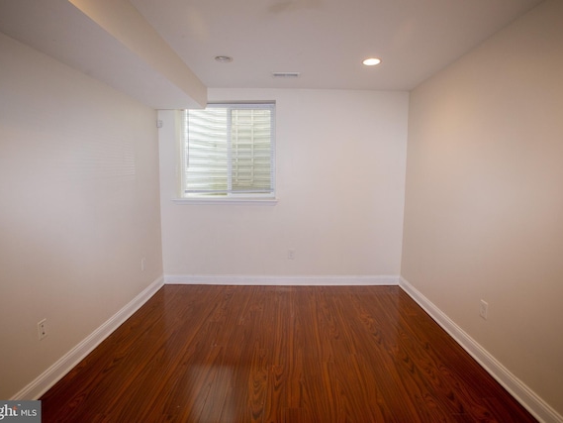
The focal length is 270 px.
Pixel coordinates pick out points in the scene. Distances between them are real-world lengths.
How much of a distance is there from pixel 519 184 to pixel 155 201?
11.0ft

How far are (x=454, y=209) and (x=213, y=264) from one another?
8.79ft

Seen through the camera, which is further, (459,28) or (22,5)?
(459,28)

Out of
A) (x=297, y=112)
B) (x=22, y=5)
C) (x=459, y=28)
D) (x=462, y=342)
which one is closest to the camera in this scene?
(x=22, y=5)

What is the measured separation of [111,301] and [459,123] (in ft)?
11.0

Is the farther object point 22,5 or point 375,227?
point 375,227

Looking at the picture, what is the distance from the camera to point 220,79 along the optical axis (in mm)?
2850

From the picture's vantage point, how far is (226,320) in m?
2.53

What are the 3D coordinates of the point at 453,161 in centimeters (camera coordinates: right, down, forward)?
(149, -43, 227)

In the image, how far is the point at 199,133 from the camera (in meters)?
3.32

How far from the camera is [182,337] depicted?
2.27 m

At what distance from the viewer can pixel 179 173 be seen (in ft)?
10.9

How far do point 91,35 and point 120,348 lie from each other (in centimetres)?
213

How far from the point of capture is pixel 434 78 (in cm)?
255

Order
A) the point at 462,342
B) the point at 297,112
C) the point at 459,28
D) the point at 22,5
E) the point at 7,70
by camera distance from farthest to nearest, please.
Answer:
the point at 297,112 > the point at 462,342 > the point at 459,28 > the point at 7,70 > the point at 22,5

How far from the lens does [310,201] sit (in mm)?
3239

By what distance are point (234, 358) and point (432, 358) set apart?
1469 millimetres

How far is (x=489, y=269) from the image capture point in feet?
6.08

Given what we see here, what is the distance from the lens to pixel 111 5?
1.45 metres

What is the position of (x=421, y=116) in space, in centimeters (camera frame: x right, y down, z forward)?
(150, -102, 283)

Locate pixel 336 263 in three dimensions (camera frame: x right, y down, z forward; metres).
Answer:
(0.70, 0.64, 3.32)

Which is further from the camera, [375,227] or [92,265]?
[375,227]

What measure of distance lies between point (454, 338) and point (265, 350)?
1.57m
